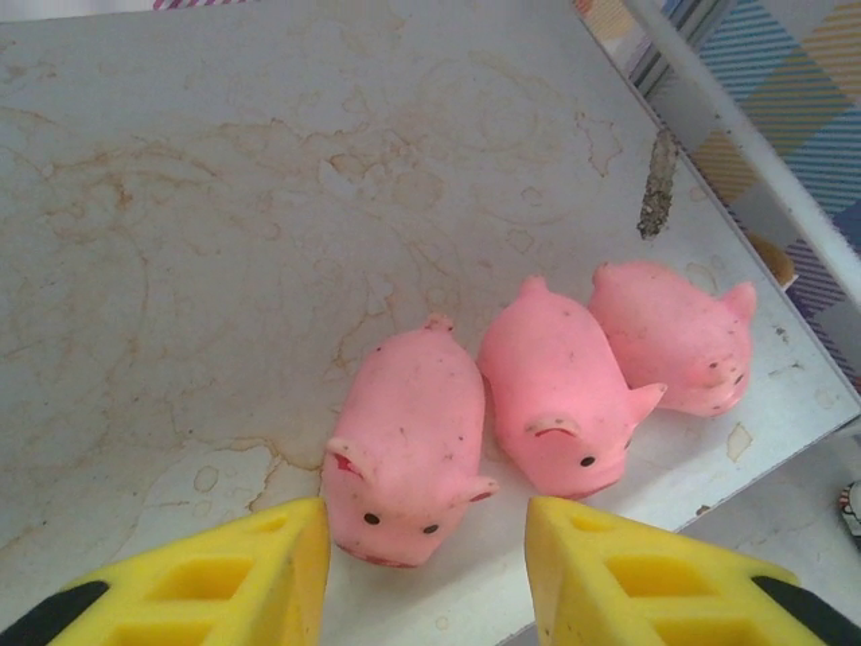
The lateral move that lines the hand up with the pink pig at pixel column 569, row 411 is 0.029 metres to the right.
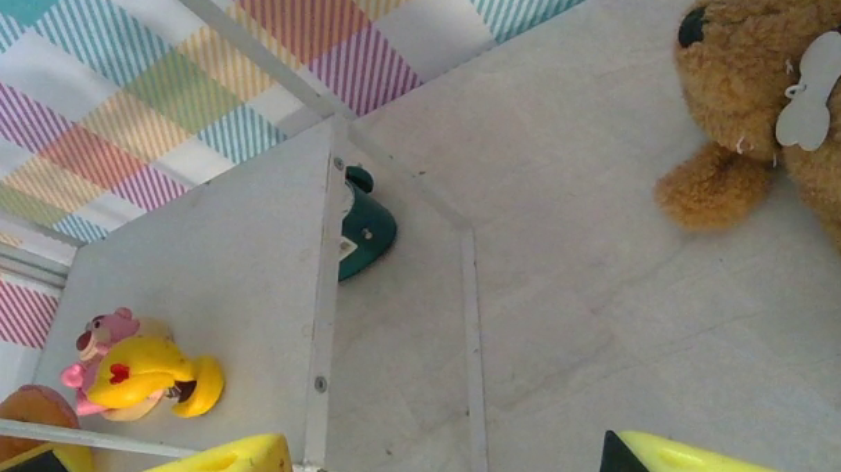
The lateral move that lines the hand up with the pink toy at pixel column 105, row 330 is 0.188 metres to the left.
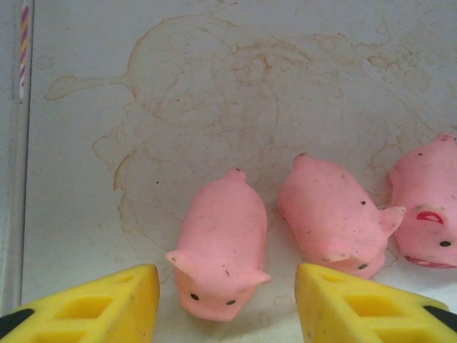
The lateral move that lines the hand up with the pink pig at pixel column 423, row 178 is 0.071 metres to the right.
